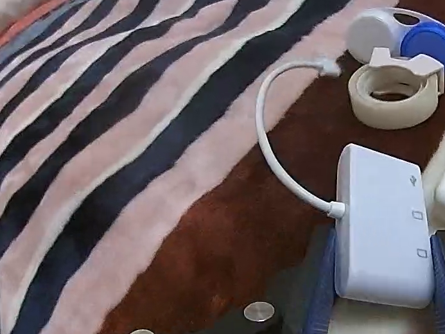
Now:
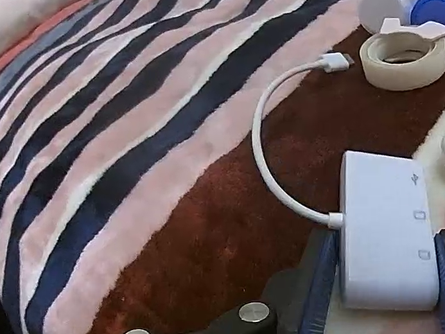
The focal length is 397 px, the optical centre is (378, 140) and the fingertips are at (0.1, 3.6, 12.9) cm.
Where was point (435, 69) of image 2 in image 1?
[425, 107]
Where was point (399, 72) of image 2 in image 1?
[388, 110]
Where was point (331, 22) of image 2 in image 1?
[317, 45]
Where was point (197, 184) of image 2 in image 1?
[181, 224]
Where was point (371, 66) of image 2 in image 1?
[360, 103]
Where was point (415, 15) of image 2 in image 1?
[405, 46]
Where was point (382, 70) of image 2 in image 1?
[371, 109]
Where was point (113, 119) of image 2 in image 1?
[91, 139]
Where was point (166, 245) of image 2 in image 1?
[154, 290]
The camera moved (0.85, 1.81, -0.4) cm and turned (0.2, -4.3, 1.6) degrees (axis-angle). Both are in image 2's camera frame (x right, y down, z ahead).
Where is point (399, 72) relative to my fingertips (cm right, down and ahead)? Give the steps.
Match in image 1: (388, 110)
Lens distortion: small
With the camera's turn undone = (388, 110) rotated by (-0.2, 4.3, -1.6) degrees = (417, 111)
Disparity in y = 111 - 72 = 39 px
Pixels from centre = 111 - 140 = -29 px
Depth = (focal length * move down - pixels from centre * move ahead) / disparity = (397 * 1.81 - (-29) * (-0.4)) / 39 = (718.57 - 11.6) / 39 = 706.97 / 39 = 18.1 cm
Right of the camera = (x - centre x) * depth / focal length = (399 - 378) * 18.1 / 397 = 1.0 cm
Down from the camera = (y - centre y) * depth / focal length = (72 - 140) * 18.1 / 397 = -3.1 cm
Offset = (right, down, depth) - fingertips = (1.0, -3.1, 18.1) - (0.1, 3.6, 12.9) = (0.9, -6.7, 5.2) cm
Is that point where the fingertips would close? no
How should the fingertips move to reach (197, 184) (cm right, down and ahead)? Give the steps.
Match in image 1: (181, 224)
Lens distortion: too large to triangulate
Estimated depth: about 15.6 cm
Right of the camera: about -7.7 cm
Down from the camera: about 1.9 cm
Offset = (right, down, depth) - fingertips = (-7.7, 1.9, 15.6) - (0.1, 3.6, 12.9) = (-7.8, -1.7, 2.7) cm
Is that point where the fingertips would close? no
